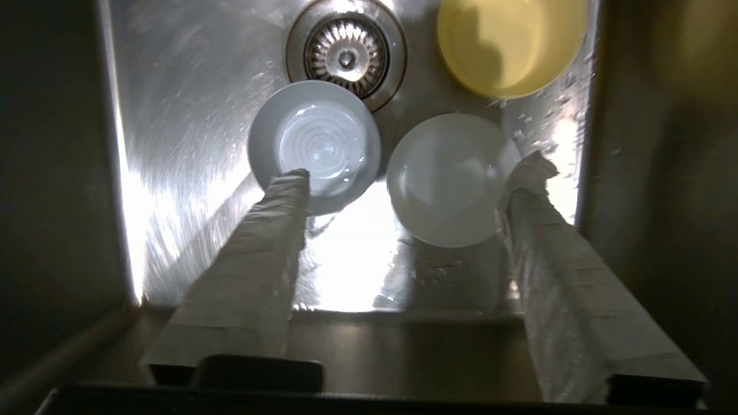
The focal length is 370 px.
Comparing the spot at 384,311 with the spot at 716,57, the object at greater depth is the spot at 384,311.
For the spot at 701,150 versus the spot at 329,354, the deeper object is the spot at 329,354.
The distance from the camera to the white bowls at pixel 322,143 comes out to 368 millimeters.
